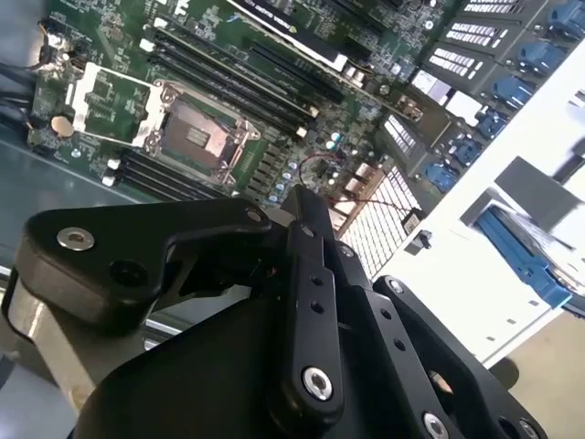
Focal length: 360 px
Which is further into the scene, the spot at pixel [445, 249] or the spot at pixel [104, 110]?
the spot at pixel [445, 249]
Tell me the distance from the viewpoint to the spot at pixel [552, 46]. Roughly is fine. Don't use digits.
seven inches
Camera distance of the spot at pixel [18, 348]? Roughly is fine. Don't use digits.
three inches
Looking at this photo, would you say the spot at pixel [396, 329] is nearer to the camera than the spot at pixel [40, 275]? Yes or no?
no
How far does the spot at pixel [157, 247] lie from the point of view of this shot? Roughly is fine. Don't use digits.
three inches
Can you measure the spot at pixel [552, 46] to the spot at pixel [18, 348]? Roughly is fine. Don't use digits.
ten inches
